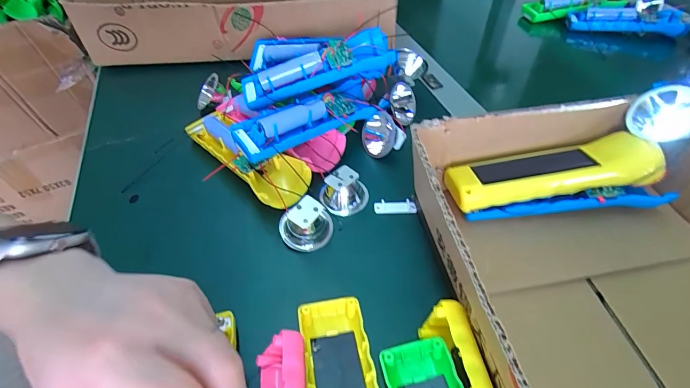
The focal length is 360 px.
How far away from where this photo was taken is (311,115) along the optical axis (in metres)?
0.336

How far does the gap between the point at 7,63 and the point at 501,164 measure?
0.747 m

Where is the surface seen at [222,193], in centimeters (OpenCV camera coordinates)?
(-11.8, 0.0, 35.2)

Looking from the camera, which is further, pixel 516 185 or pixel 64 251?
pixel 516 185

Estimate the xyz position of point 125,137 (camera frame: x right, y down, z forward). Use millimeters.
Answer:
(-241, -62, 401)

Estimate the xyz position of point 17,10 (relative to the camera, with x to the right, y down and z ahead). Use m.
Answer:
(-0.508, -0.284, 0.566)

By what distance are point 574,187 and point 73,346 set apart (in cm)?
32.1

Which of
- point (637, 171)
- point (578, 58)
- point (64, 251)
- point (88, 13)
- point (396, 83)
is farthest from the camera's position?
point (578, 58)

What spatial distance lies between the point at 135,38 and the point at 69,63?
267 mm

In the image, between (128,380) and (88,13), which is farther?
(88,13)

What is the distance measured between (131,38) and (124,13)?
0.035 meters

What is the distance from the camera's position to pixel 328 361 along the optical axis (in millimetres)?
236

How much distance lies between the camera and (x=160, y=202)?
13.63 inches

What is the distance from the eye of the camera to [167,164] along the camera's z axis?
1.204 feet

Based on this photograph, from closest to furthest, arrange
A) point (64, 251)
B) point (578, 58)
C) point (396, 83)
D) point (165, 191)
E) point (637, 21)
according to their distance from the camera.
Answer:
point (64, 251)
point (165, 191)
point (396, 83)
point (637, 21)
point (578, 58)

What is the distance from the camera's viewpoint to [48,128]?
0.700m

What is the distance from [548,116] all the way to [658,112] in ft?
0.264

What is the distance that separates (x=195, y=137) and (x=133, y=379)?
10.85 inches

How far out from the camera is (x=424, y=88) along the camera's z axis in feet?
1.526

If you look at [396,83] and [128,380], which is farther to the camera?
[396,83]

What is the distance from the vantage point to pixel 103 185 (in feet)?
1.150

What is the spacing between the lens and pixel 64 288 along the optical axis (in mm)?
191

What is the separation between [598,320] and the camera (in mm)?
249
